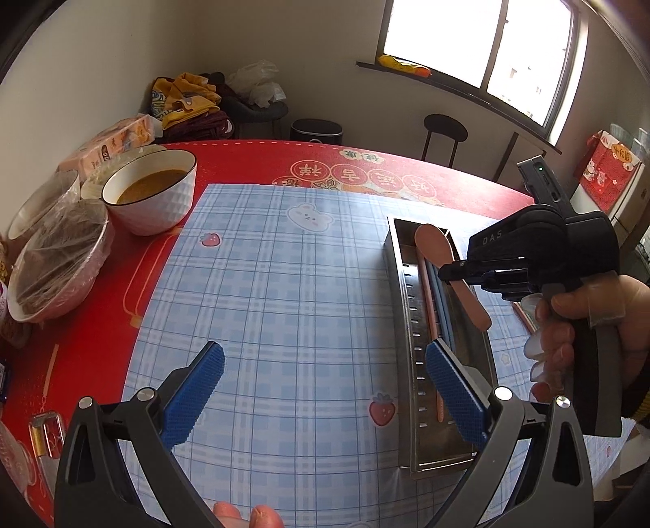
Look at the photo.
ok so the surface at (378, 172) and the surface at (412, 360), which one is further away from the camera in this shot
The surface at (378, 172)
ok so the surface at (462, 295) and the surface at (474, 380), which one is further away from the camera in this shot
The surface at (462, 295)
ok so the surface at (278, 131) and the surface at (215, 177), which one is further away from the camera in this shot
The surface at (278, 131)
